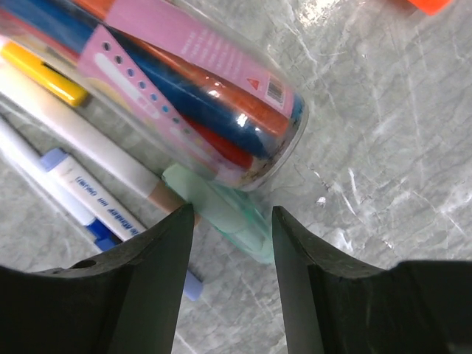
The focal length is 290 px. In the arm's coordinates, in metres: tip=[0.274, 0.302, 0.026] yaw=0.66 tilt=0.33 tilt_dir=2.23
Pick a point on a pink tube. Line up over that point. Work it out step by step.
Pink tube: at (199, 88)
Where the gripper would land: (231, 209)
Offset right in the image: about -0.007 m
Offset up in the image: about 0.071 m
Image right, in the arm's axes = (cos(yaw), sin(yaw)) = (cos(0.66), sin(0.66)) = (0.790, 0.613)
Image up, in the arm's axes = (-sin(yaw), cos(yaw)) = (-0.613, 0.790)
Move = offset right * image right + offset up * image up = -0.007 * (0.790, 0.613) + 0.071 * (-0.613, 0.790) = (-0.049, 0.052) m
New position = tip + move = (0.274, 0.302) + (-0.049, 0.052) = (0.225, 0.354) m
Length of the move = sqrt((-0.049)^2 + 0.052^2) = 0.071 m
Lined up already (within 0.02 m)? 0.071 >= 0.02, so no
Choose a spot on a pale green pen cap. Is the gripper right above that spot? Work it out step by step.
Pale green pen cap: at (221, 210)
Where the gripper would land: (231, 209)
Offset right in the image: about -0.006 m
Offset up in the image: about -0.001 m
Image right, in the arm's axes = (cos(yaw), sin(yaw)) = (cos(0.66), sin(0.66)) = (0.790, 0.613)
Image up, in the arm's axes = (-sin(yaw), cos(yaw)) = (-0.613, 0.790)
Move = offset right * image right + offset up * image up = -0.006 * (0.790, 0.613) + (-0.001) * (-0.613, 0.790) = (-0.004, -0.004) m
New position = tip + move = (0.274, 0.302) + (-0.004, -0.004) = (0.270, 0.298) m
Length of the move = sqrt((-0.004)^2 + (-0.004)^2) = 0.006 m
Lined up (within 0.02 m)? 0.006 < 0.02, so yes
